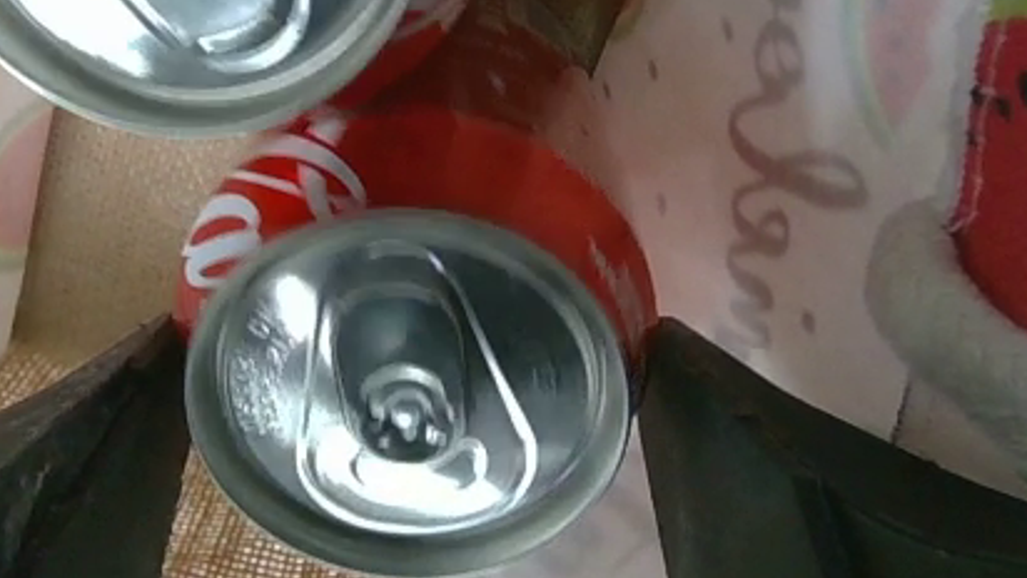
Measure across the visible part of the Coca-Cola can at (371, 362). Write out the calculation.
Physical size ≈ 6.1 cm
Endpoints: (215, 474), (608, 196)
Apparent size = √((608 - 215)² + (474 - 196)²) = 481 px
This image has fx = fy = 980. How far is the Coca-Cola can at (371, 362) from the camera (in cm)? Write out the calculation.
Distance = focal length · physical size / apparent size = 980 · 6.1 / 481 = 12.4 cm
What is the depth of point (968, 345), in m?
0.081
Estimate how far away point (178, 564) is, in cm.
21.7
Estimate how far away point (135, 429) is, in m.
0.117
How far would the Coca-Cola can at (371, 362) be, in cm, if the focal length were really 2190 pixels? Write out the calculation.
Distance = focal length · physical size / apparent size = 2190 · 6.1 / 481 = 27.8 cm
